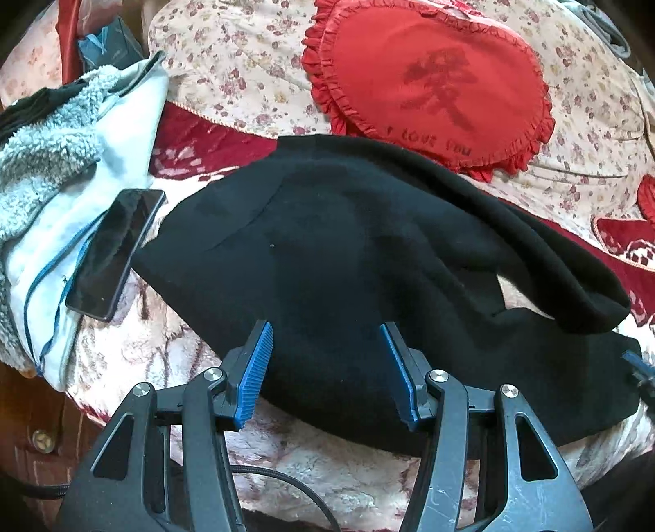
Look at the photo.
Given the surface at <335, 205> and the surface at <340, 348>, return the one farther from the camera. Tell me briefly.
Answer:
The surface at <335, 205> is the more distant one.
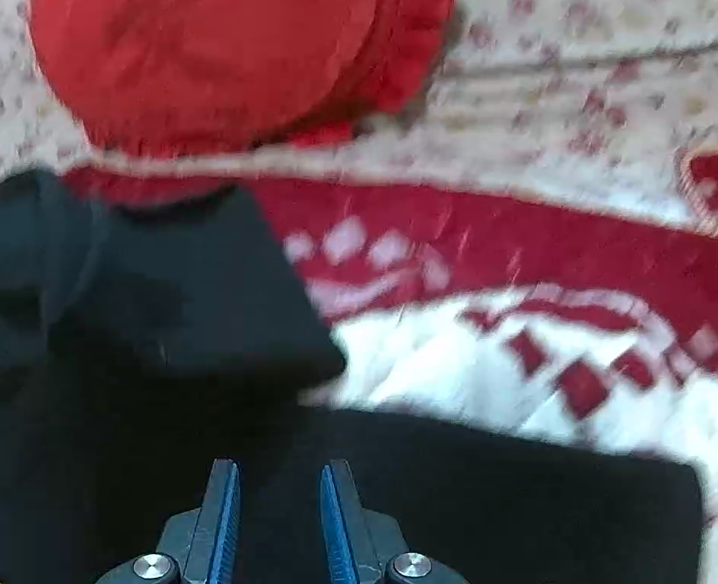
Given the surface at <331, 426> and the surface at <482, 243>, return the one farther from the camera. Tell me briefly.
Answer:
The surface at <482, 243> is the more distant one.
